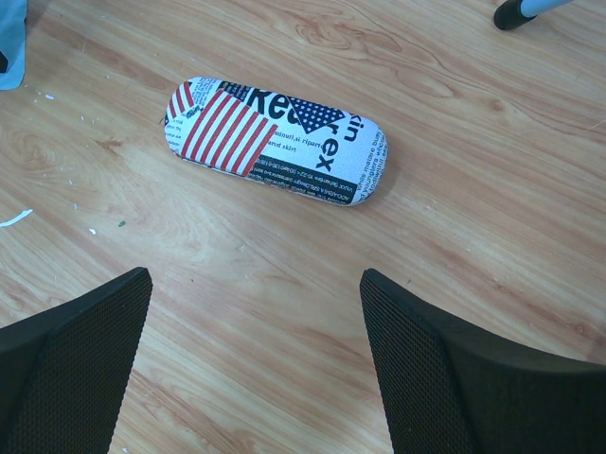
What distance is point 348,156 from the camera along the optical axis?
26.6 centimetres

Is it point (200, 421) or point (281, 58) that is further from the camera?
point (281, 58)

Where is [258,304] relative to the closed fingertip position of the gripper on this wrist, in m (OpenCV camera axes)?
(-0.014, 0.037, 0.145)

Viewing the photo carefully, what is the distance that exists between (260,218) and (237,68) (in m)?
0.122

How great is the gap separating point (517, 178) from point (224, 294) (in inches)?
8.73

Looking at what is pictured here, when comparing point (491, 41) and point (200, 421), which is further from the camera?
point (491, 41)

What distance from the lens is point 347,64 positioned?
31.3cm

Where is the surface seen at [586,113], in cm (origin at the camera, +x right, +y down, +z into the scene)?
(19.6, -7.8, 29.6)

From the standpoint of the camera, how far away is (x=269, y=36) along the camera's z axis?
1.053ft

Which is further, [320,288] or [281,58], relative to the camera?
[281,58]

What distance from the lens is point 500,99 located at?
301 millimetres

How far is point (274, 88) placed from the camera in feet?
1.032

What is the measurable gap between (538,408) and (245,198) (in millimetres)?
264

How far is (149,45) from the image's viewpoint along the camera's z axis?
32.8cm

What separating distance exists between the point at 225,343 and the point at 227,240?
0.075 metres

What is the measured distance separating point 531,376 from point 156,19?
36.9cm

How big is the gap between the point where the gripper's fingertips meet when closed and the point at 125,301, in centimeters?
4.6

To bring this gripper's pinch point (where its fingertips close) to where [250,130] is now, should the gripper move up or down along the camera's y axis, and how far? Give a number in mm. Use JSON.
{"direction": "up", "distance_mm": 83}

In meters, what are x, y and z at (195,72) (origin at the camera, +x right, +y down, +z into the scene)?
(-0.087, -0.125, 0.321)

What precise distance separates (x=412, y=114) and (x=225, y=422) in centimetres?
25.8

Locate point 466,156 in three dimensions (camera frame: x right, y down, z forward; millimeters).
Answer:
(115, -50, 298)

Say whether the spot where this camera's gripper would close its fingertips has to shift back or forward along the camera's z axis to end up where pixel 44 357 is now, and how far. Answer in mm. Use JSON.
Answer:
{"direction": "back", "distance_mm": 71}

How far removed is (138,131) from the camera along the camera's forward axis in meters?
0.318

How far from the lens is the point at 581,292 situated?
281 mm

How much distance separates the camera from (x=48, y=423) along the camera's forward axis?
0.079m
